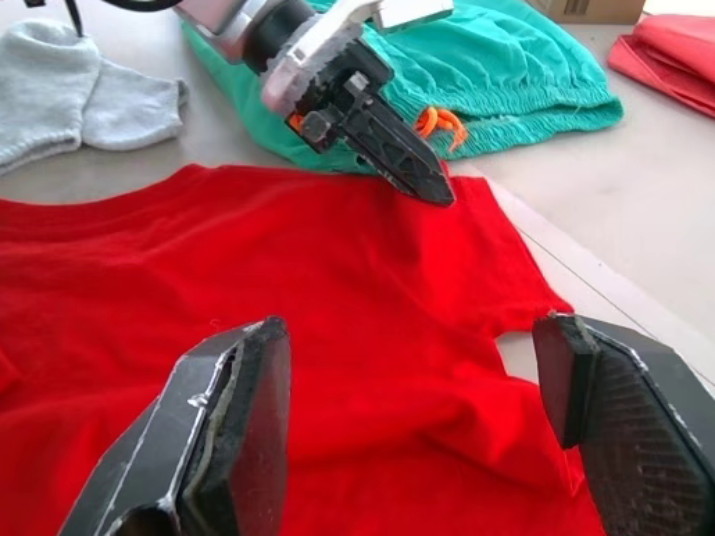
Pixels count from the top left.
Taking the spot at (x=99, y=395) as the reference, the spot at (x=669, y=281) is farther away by 7 cm.
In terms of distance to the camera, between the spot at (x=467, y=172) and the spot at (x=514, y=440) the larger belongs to the spot at (x=467, y=172).
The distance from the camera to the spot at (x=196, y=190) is 32 cm.
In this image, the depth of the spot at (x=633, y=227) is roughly 32 cm.
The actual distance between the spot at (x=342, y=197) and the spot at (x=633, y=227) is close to 17 cm.
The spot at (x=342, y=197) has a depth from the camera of 32 cm.
